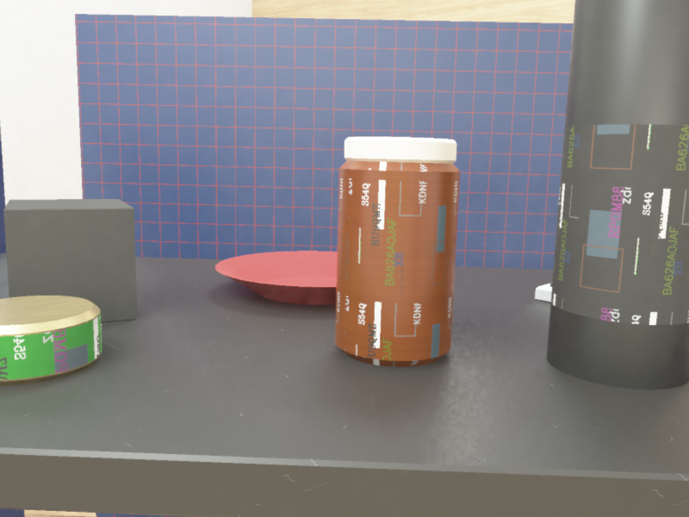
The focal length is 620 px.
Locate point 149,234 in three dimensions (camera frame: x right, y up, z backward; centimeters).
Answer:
(-33.7, 4.1, -107.5)

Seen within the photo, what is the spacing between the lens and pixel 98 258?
478 mm

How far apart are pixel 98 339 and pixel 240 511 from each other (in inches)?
6.64

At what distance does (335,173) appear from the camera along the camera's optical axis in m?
1.048

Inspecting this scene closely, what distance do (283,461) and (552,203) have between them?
87.5 centimetres

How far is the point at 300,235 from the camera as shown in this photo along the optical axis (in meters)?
1.067

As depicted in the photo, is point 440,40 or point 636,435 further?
point 440,40

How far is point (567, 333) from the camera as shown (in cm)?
39.4

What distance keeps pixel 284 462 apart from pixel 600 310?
214 millimetres

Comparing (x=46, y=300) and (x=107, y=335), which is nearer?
(x=46, y=300)

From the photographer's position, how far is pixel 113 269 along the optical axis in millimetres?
484

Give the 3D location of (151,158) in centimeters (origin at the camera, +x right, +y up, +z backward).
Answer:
(-32.7, 17.0, -105.4)

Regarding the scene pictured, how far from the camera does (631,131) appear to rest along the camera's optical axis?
35.3 centimetres

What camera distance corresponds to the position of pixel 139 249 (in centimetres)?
108.0

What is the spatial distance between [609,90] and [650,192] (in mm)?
63

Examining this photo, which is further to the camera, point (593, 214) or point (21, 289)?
point (21, 289)

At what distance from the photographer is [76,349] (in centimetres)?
36.9

